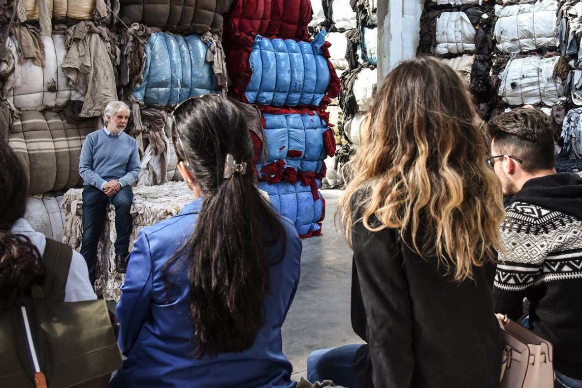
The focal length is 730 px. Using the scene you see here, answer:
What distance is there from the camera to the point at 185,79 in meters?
6.24

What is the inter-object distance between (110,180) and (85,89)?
1065 mm

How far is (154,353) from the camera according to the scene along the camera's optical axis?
2.00m

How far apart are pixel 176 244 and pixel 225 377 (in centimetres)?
43

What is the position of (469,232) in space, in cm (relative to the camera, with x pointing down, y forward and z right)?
(10, 183, 45)

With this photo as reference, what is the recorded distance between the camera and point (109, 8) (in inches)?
233

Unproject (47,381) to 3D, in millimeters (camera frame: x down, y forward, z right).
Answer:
(410, 1631, -533)

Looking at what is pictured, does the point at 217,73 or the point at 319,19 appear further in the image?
the point at 319,19

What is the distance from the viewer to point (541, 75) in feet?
28.7

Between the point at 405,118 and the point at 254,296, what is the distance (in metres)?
0.61

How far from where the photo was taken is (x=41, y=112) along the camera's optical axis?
5.85m

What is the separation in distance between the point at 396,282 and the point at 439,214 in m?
0.20

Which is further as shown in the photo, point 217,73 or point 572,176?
point 217,73

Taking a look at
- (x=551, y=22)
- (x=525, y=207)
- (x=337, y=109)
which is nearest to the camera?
(x=525, y=207)

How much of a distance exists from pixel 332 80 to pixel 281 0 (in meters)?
0.97

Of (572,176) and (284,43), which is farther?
(284,43)

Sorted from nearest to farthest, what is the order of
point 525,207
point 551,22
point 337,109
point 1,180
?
point 1,180
point 525,207
point 551,22
point 337,109

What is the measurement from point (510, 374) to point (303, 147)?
5106 mm

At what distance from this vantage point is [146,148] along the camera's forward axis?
6177mm

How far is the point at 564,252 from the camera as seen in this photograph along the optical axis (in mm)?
2144

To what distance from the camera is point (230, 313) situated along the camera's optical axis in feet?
6.28

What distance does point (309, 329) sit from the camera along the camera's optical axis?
14.4ft

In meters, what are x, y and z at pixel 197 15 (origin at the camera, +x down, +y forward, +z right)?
(-1.54, 6.27, -0.80)
